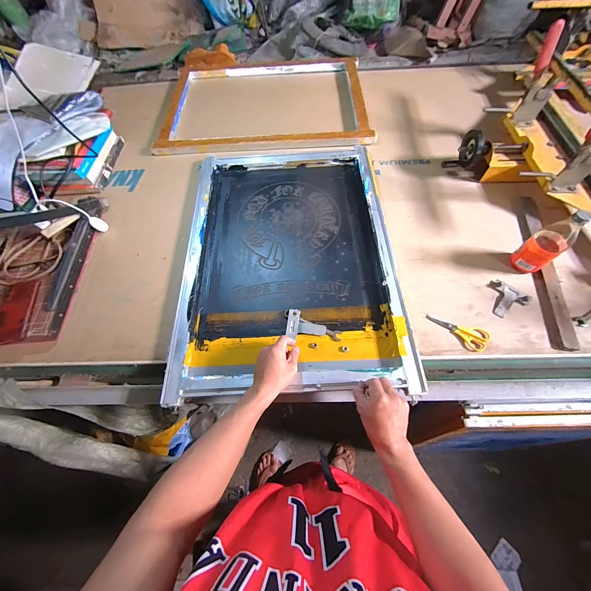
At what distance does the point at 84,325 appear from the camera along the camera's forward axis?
645 millimetres

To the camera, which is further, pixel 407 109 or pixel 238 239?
pixel 407 109

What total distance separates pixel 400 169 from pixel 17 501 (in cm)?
245.6

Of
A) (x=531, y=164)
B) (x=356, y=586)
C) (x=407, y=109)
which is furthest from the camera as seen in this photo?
(x=407, y=109)

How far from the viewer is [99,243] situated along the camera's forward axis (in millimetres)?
757

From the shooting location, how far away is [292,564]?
0.26 metres

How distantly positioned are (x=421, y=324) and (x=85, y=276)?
0.87m

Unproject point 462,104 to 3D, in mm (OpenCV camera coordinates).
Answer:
(605, -694, 944)

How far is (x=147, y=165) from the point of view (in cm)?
92.8

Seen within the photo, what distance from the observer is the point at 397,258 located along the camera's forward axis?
66.6cm

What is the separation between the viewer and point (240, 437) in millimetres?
429

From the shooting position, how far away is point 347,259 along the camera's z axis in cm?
68.3

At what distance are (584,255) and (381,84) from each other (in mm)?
925

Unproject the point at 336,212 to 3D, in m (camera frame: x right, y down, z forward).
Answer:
(0.120, -0.242, 0.759)

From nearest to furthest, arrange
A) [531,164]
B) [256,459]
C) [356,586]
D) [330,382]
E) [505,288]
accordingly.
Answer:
[356,586]
[330,382]
[505,288]
[531,164]
[256,459]

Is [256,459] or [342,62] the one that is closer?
[342,62]

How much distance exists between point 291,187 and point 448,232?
0.47 meters

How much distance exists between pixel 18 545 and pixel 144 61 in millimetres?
3163

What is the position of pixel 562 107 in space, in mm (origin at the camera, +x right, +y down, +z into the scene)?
(808, -569, 789)

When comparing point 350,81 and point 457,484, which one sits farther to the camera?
point 457,484

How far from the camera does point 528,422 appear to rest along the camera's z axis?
25.88 inches

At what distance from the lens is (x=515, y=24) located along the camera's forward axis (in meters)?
1.55

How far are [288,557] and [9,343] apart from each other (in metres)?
0.75
